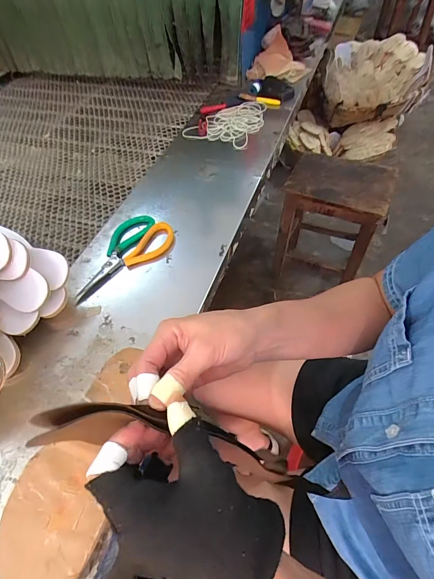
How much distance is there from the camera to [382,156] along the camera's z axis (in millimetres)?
1698

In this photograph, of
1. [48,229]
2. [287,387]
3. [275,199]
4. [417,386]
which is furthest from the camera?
[275,199]

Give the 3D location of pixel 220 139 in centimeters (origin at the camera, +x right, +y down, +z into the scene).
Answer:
(0.8, -34.0, 72.9)

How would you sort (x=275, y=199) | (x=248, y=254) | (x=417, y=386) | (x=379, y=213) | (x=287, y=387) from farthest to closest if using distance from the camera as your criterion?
(x=275, y=199) → (x=248, y=254) → (x=379, y=213) → (x=287, y=387) → (x=417, y=386)

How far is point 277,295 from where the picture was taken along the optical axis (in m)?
1.33

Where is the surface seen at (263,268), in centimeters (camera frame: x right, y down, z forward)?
(21.4, -9.2, 145.3)

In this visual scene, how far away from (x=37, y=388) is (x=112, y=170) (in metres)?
0.49

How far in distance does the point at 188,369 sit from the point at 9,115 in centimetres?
104.1

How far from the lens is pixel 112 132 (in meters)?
0.82

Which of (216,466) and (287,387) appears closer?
(216,466)

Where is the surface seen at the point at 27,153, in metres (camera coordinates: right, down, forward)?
(-0.466, -0.332, 0.785)

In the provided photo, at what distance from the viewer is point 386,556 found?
0.905 ft

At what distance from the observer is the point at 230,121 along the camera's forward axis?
747 millimetres

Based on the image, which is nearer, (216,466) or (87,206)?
(216,466)

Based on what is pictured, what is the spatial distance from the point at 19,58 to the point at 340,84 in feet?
4.38

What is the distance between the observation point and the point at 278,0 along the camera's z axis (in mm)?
848

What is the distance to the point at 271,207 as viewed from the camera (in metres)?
1.79

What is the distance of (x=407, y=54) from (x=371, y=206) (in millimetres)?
1155

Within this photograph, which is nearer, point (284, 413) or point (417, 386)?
point (417, 386)

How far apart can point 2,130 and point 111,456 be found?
98.3 centimetres

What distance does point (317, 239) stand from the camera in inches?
57.46

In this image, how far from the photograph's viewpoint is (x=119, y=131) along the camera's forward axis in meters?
0.82

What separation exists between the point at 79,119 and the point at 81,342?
28.03 inches
